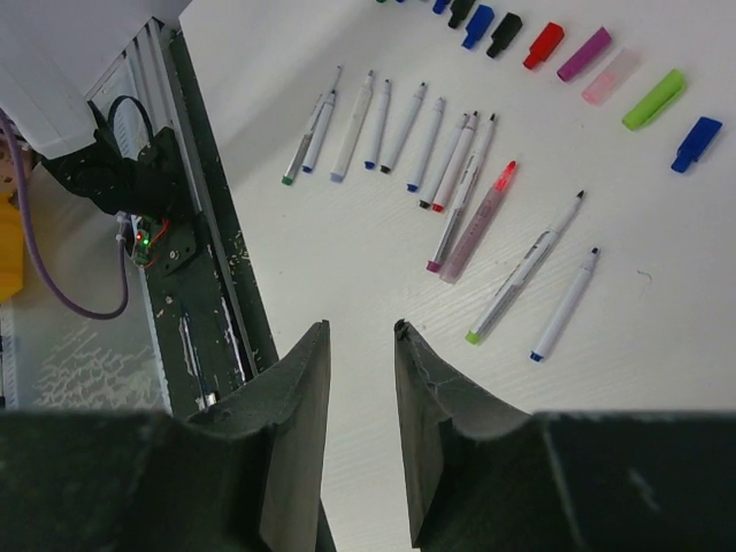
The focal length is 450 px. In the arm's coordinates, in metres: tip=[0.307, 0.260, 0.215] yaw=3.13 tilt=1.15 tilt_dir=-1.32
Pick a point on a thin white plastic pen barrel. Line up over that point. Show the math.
Thin white plastic pen barrel: pixel (366, 91)
Where the gripper would land: (508, 347)
Offset right in the picture ~ -0.116 m
Offset up in the picture ~ 0.242 m
Picture right, in the arm's axes = (cos(yaw), sin(yaw)) = (cos(3.13), sin(3.13)) = (-1.000, 0.012)
Picture up, in the arm's axes = (-sin(yaw), cos(yaw)) = (-0.012, -1.000)
Move = offset right * picture right + offset up * picture up = -0.116 * (-1.000, 0.012) + 0.242 * (-0.012, -1.000) = (0.113, -0.243) m
New position = tip + move = (0.307, 0.260) + (0.113, -0.243) = (0.420, 0.017) m
Length of the move = sqrt(0.113**2 + (-0.243)**2) = 0.268 m
Already lined up (within 0.02 m)? 0.268 >= 0.02, so no
